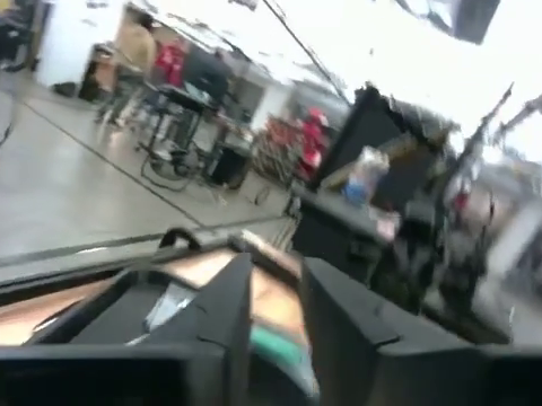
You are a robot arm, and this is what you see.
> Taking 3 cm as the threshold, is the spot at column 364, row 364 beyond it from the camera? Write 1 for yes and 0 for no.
1
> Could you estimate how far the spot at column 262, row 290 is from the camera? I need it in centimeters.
~72.3 cm
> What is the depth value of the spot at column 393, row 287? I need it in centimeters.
~70.4 cm
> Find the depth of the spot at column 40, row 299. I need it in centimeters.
~41.6 cm
